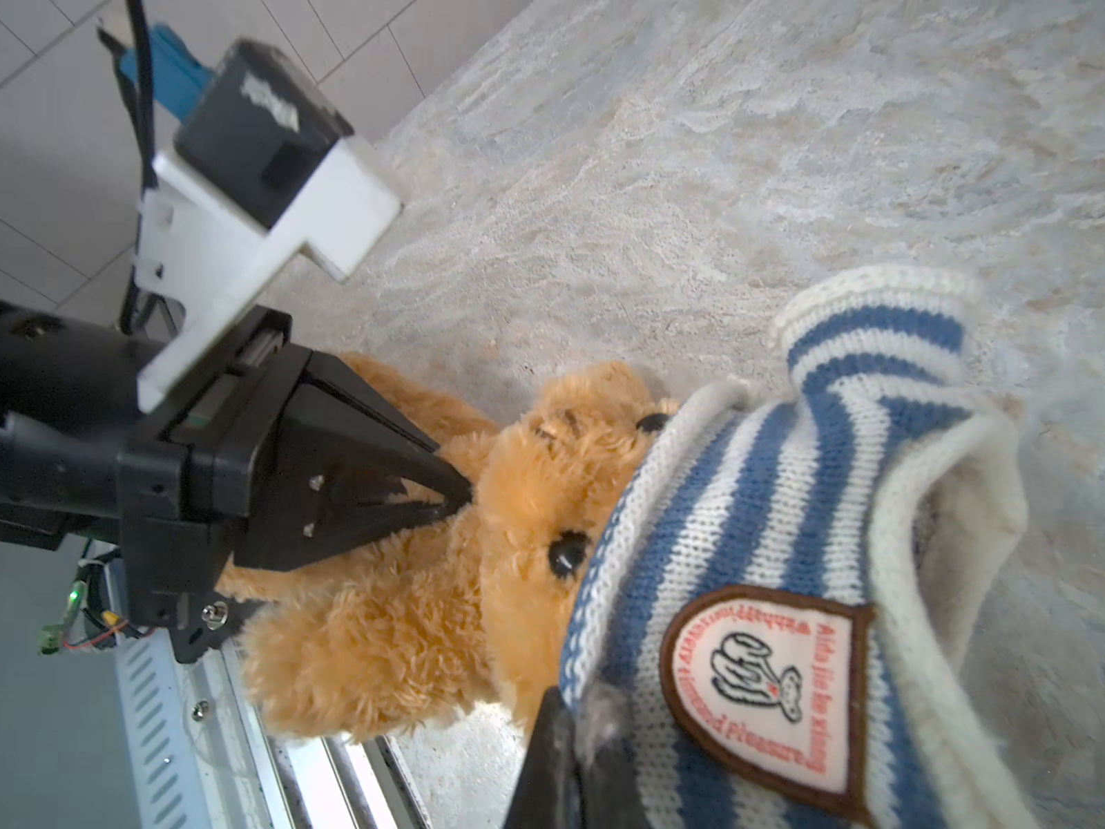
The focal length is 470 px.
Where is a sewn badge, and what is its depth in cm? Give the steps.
Pixel: (761, 669)
Edge pixels: (668, 702), (865, 705)
Span in the image = √((865 - 668)² + (705 - 702)²) = 197 px
True span ≈ 3.4 cm
Distance = focal length × true span / span in the image = 470 × 3.4 / 197 = 8.1 cm
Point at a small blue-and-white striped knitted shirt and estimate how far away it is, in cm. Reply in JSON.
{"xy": [775, 493], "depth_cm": 10.1}
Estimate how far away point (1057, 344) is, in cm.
22.0
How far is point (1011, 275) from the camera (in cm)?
23.9
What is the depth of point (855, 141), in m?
0.303
